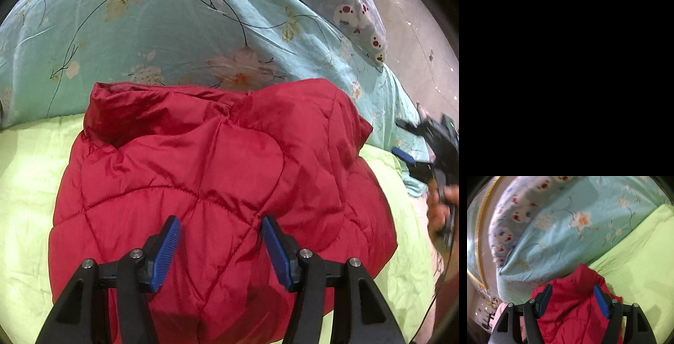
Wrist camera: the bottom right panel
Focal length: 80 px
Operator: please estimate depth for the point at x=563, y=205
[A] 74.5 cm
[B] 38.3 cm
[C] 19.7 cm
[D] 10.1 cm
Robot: [C]
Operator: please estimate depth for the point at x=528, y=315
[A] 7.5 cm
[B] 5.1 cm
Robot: [B]
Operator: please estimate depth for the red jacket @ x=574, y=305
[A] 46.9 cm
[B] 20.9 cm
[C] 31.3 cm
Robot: [B]
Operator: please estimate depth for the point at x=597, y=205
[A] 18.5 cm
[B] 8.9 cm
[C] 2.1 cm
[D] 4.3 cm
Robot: [A]
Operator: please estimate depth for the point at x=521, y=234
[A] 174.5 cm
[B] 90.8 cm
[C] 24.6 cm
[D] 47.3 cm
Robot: [C]
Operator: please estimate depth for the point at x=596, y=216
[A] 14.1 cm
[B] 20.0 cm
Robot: [B]
